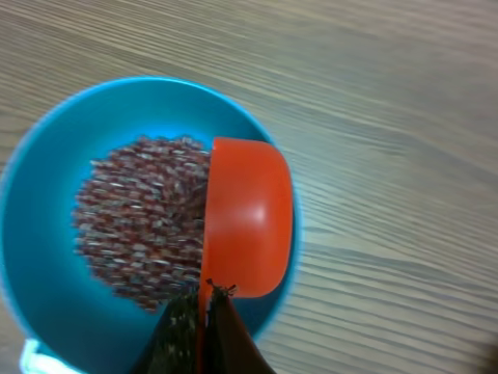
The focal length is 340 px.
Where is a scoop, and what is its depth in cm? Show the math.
Position in the image: (249, 185)
Edges: (243, 297), (254, 141)
Apparent size = √((254 − 243)² + (297 − 141)²) = 156 px
Physical size ≈ 5.8 cm
Depth = focal length × physical size ÷ apparent size = 340 × 5.8 ÷ 156 = 12.6 cm
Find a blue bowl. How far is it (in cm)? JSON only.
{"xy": [92, 327], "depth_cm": 20.2}
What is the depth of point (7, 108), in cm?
29.8
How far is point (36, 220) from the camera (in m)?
0.21
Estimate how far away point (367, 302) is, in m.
0.27
